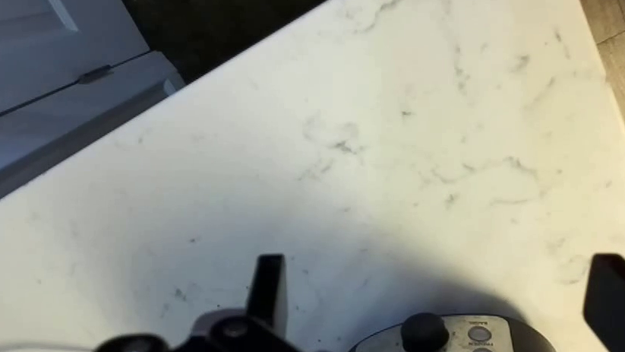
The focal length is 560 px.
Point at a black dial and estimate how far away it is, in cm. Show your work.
Position in the image: (425, 335)
Edges: (401, 338), (445, 329)
Apparent span = sqrt((445 - 401)^2 + (338 - 329)^2) = 45 px
Physical span ≈ 2.7 cm
Depth = focal length * physical span / apparent span = 560 * 2.7 / 45 = 33.6 cm
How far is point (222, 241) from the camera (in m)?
0.38
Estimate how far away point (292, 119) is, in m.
0.33
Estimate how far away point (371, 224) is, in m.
0.36
